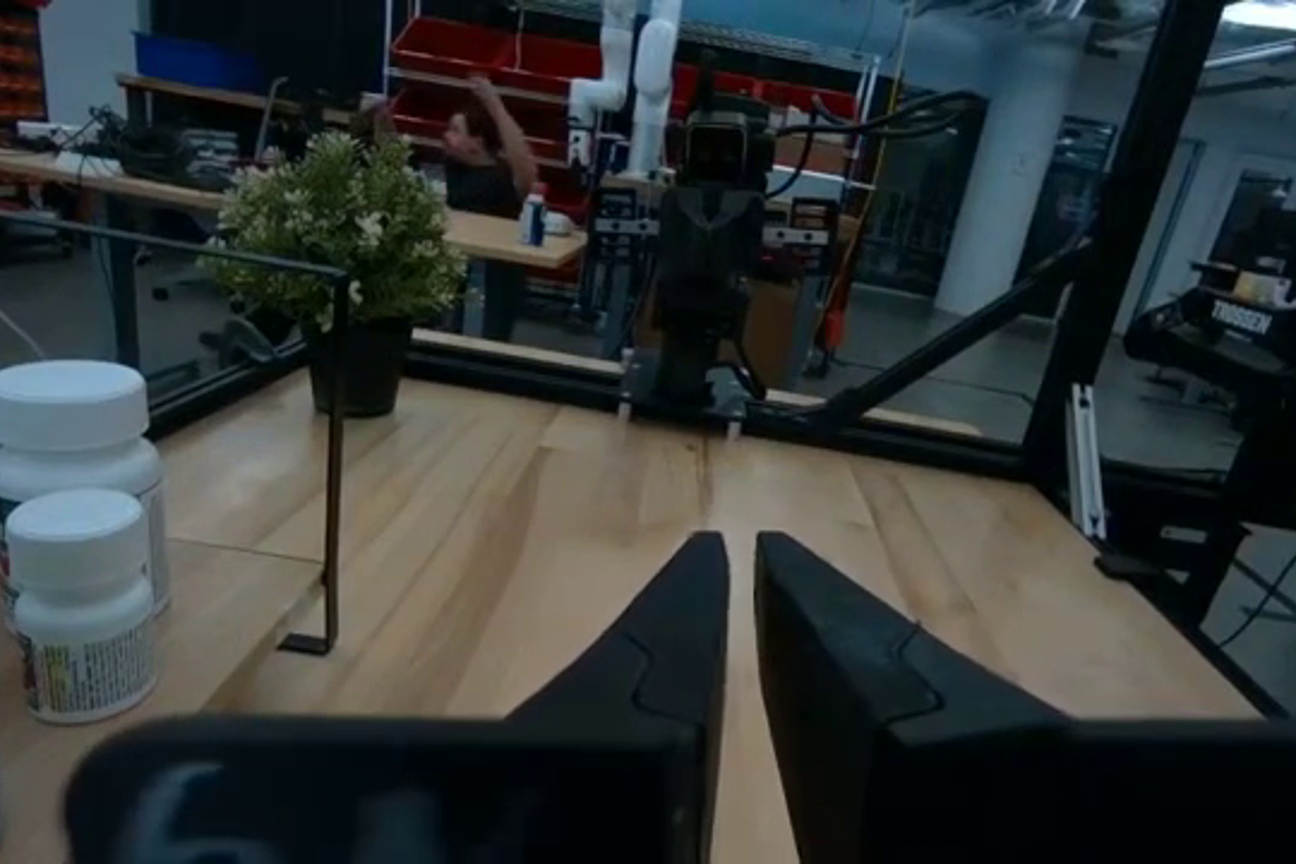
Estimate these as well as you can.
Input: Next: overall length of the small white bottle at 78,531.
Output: Roughly 75 millimetres.
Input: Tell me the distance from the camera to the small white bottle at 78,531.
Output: Roughly 228 millimetres.
